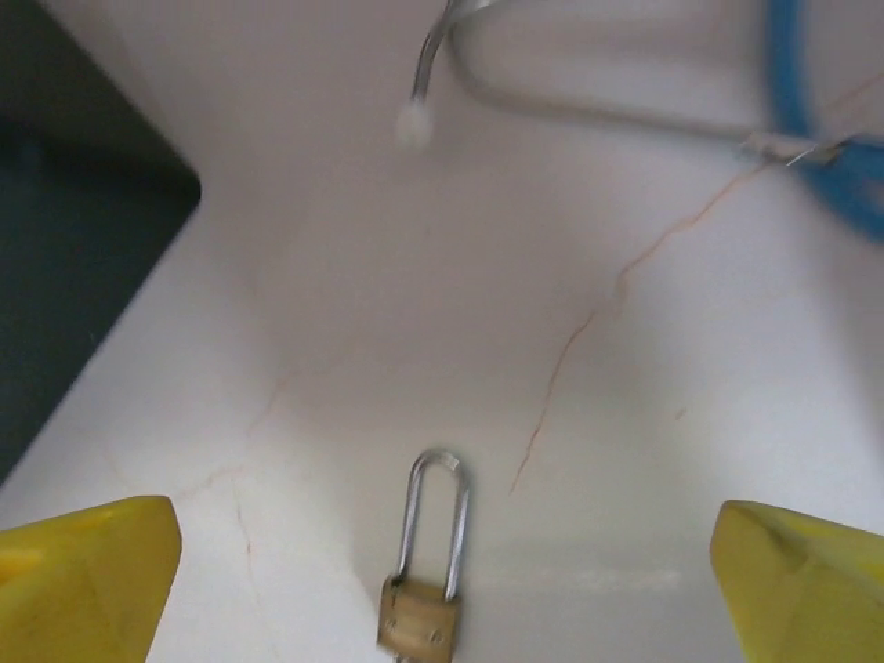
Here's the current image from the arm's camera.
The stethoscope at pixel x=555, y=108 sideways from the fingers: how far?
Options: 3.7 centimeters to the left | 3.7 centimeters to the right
3.7 centimeters to the right
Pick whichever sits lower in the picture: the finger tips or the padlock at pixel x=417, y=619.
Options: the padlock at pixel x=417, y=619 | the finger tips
the padlock at pixel x=417, y=619
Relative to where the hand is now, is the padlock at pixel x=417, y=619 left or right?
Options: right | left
left
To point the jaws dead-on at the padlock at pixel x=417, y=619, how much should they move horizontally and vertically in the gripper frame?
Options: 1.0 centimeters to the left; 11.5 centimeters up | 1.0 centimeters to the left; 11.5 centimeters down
1.0 centimeters to the left; 11.5 centimeters down
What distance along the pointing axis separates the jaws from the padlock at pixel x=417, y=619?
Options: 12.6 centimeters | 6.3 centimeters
6.3 centimeters
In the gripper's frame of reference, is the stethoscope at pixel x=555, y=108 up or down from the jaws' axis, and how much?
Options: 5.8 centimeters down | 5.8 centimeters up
5.8 centimeters up
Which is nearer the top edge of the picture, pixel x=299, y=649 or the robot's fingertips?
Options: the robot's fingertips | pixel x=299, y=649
the robot's fingertips
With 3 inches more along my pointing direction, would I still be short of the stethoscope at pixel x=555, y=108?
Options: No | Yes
Yes
